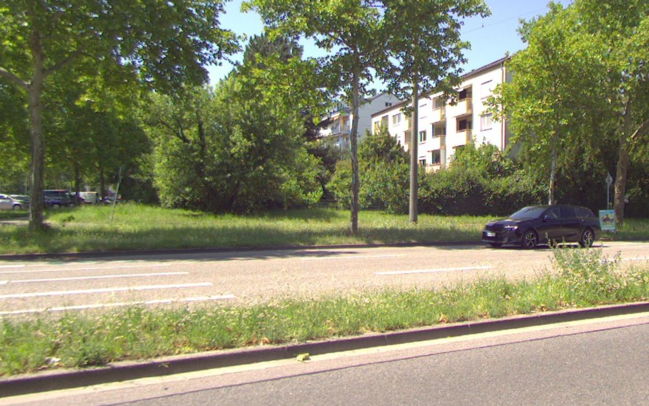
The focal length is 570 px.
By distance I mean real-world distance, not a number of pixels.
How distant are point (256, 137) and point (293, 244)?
67.4 ft

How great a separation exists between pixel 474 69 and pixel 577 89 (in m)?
20.8

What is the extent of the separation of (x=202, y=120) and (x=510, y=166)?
23.3m

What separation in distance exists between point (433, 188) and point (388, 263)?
28.1 meters

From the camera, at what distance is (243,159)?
35.9m

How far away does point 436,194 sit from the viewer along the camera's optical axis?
38985 millimetres

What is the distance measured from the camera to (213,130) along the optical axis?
3517cm

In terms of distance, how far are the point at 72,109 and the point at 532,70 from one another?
122ft

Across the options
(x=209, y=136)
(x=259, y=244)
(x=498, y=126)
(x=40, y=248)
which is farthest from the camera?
(x=498, y=126)

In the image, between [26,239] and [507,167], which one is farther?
[507,167]

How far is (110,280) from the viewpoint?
9175 millimetres

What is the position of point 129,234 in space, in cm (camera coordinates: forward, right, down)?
(1682, -549, 84)

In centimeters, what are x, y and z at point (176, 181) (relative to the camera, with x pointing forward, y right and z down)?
(3708, -921, -136)

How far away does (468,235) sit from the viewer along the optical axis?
68.8 feet

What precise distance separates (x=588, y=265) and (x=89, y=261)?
9494mm

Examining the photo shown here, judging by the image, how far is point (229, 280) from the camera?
29.7 ft

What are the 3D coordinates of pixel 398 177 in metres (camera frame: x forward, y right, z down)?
(40.16, 5.32, -1.73)

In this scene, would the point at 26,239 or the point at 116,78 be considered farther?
the point at 116,78

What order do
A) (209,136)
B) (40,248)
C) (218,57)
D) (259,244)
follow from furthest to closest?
(209,136), (218,57), (259,244), (40,248)

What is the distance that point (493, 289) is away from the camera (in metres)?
6.97

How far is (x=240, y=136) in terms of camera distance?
33.9 meters

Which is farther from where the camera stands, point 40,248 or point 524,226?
point 524,226

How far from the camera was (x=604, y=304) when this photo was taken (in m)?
6.69
